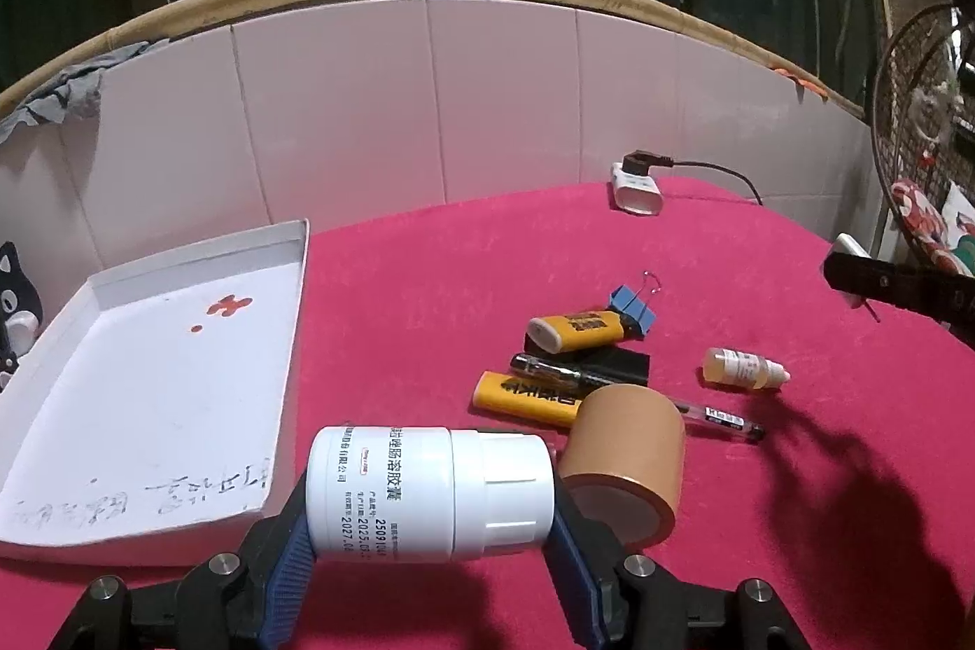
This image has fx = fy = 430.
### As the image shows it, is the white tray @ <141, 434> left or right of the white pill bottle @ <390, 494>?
left

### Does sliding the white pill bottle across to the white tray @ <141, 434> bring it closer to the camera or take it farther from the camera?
farther

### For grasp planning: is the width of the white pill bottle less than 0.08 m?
yep

